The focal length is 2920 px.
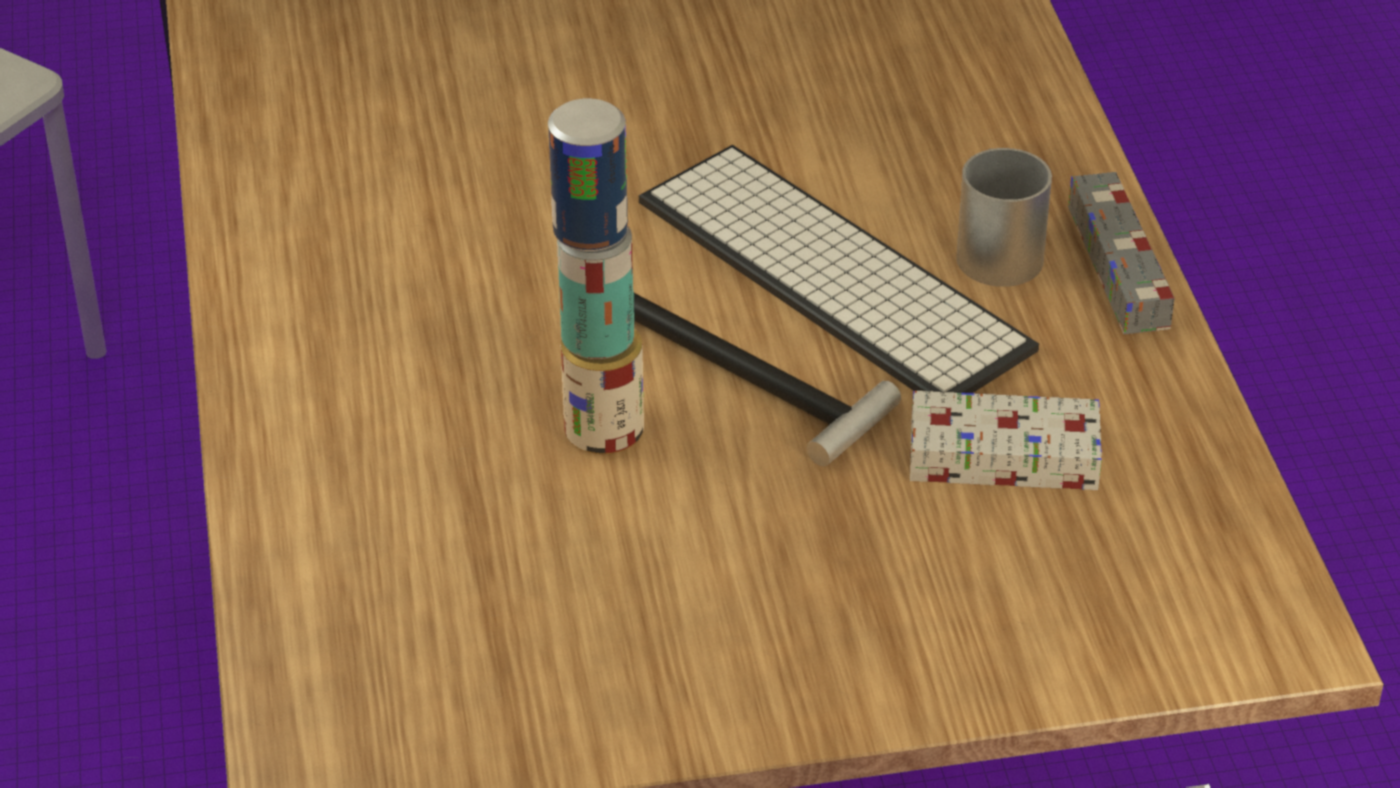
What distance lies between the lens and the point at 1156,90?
15.045 ft

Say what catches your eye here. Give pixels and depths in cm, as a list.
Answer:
- can (597, 299): 257.6 cm
- box (1121, 253): 285.3 cm

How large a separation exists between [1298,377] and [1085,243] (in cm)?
123.4

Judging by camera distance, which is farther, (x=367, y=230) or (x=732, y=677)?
(x=367, y=230)

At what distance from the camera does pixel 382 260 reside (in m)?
2.912

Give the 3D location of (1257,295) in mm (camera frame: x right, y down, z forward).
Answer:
(802, -142, 4202)

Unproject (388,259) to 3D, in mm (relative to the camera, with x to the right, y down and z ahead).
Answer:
(-311, -134, 2913)

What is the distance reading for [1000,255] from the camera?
2853 mm

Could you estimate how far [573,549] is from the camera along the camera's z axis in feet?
8.531

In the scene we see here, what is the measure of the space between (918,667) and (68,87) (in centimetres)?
251.9

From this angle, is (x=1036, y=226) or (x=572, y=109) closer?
(x=572, y=109)

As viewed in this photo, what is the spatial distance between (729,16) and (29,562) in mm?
1238

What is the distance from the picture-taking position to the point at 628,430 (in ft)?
8.797

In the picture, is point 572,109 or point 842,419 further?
point 842,419

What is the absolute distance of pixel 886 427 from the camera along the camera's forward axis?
2722mm

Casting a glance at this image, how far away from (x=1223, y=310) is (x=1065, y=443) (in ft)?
5.233

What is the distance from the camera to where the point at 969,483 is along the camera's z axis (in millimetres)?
2663

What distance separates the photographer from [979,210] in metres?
2.829
